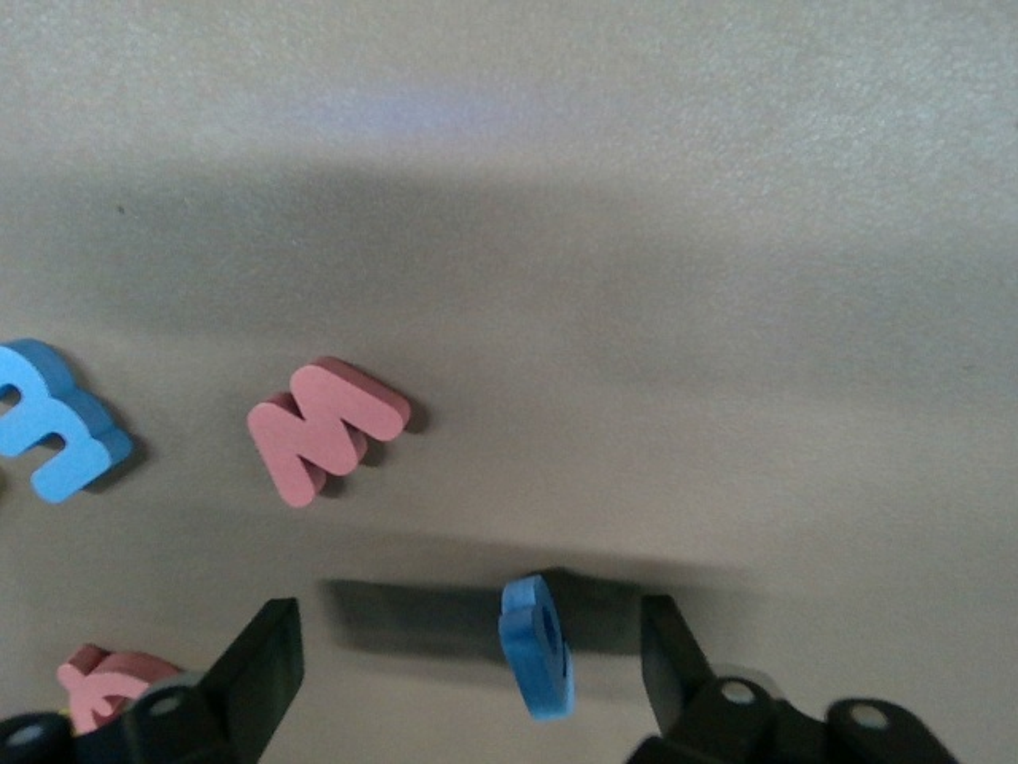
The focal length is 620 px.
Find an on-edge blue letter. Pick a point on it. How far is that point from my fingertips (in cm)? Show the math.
Where the fingertips would meet: pixel (471, 608), depth ~ 16.4 cm
On-edge blue letter: pixel (538, 647), depth ~ 13.0 cm
Forward = object depth - fingertip depth = 13.0 - 16.4 = -3.4 cm
Right of the fingertips ~ 1.6 cm
Down from the fingertips ~ -0.4 cm
Straight-line distance = sqrt(forward**2 + right**2 + down**2) = sqrt((-3.4)**2 + 1.6**2 + (-0.4)**2) = 3.8 cm
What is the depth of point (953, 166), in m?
0.11
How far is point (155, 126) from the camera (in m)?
0.12
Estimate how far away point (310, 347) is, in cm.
13.6
